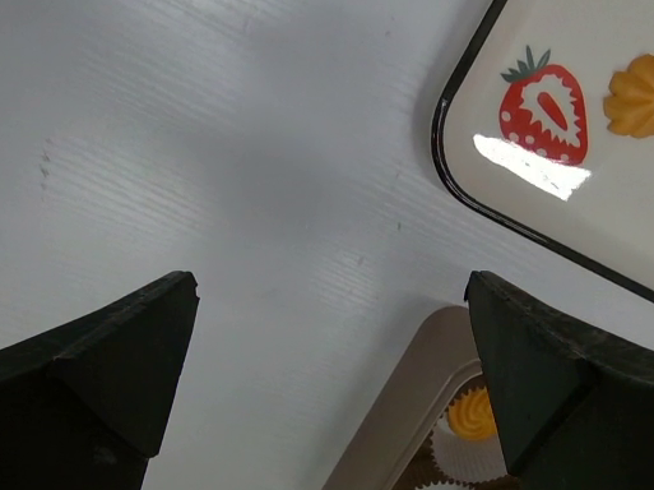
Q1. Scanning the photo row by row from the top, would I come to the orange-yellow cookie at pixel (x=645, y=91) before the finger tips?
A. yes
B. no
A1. A

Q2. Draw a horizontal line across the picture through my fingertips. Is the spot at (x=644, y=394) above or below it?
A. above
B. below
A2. B

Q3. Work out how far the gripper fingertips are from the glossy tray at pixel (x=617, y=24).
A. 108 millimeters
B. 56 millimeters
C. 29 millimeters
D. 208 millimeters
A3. D

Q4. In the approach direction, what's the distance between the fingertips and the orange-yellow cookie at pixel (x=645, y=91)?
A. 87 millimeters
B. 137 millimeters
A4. B

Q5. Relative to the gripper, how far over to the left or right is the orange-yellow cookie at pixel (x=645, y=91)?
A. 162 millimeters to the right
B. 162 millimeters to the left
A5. A

